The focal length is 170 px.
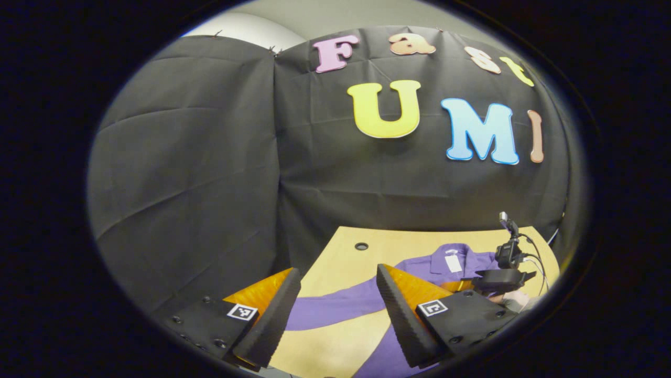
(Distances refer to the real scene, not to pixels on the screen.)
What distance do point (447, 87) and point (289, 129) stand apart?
992mm

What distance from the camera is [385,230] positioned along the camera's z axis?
0.83m

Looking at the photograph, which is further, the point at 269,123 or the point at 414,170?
the point at 269,123

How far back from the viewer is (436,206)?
2.314ft

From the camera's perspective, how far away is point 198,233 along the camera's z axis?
22.62 inches

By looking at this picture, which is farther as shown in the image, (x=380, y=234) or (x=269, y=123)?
(x=269, y=123)

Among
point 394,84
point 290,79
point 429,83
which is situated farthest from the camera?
point 290,79

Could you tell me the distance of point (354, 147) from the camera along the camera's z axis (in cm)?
84.7

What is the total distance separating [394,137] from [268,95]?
0.91m

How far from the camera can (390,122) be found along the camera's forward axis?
2.425 feet

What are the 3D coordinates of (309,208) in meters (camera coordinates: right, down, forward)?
(-0.174, 0.121, 1.076)

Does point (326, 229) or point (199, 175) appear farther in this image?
point (326, 229)

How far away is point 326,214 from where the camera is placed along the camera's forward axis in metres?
1.02

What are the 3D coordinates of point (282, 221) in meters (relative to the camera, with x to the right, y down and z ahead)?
(-0.389, 0.246, 1.170)

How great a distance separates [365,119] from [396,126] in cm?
17.0

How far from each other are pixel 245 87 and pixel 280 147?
1.797 feet

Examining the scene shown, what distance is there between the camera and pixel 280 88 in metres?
0.95

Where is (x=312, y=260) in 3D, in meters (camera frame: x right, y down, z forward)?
(-0.182, 0.611, 1.212)

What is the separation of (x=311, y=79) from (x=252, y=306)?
3.964 ft

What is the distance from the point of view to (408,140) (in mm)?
708

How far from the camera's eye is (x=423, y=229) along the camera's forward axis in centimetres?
77.6

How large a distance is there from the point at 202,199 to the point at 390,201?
936 mm

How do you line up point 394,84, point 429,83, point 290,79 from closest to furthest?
point 429,83
point 394,84
point 290,79
